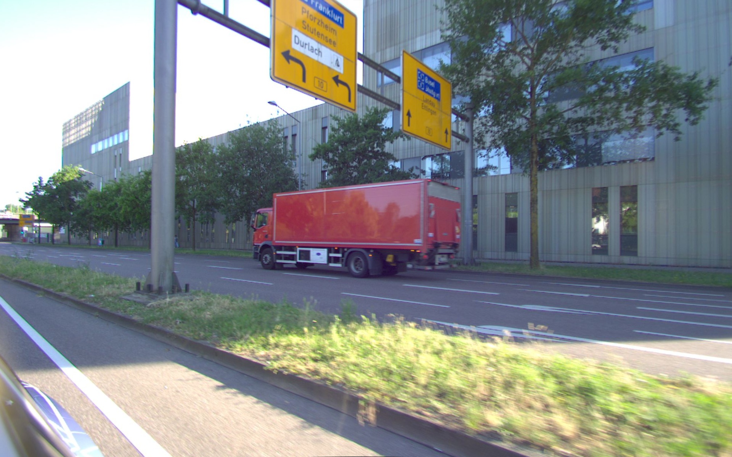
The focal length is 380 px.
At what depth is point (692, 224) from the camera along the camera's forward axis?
18568mm

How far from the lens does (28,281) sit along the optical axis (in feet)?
35.6

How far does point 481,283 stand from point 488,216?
2372mm

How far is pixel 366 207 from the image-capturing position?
45.5 feet

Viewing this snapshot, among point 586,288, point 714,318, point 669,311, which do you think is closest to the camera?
point 714,318

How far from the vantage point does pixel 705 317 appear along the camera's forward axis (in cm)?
722

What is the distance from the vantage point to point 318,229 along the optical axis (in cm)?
1538

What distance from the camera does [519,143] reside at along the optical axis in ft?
56.7

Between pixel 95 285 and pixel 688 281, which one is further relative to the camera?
pixel 688 281

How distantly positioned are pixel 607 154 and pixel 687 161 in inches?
136

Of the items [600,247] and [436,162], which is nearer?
[600,247]

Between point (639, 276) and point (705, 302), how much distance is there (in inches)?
218

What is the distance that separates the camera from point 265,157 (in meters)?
30.3

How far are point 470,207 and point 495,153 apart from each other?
9.32 meters

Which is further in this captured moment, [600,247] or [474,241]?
[600,247]

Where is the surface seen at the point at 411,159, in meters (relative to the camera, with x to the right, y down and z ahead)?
(3.85, -5.00, 28.76)

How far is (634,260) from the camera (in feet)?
65.6

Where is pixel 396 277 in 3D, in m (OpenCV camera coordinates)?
(1.31, 1.79, 13.83)

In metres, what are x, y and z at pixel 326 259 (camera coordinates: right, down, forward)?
(-1.35, 1.24, 15.23)

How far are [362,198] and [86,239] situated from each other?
70.7m

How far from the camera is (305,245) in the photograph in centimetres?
1580

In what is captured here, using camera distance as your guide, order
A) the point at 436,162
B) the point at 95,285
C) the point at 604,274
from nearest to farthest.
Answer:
the point at 95,285
the point at 604,274
the point at 436,162

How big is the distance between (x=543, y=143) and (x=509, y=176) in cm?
531
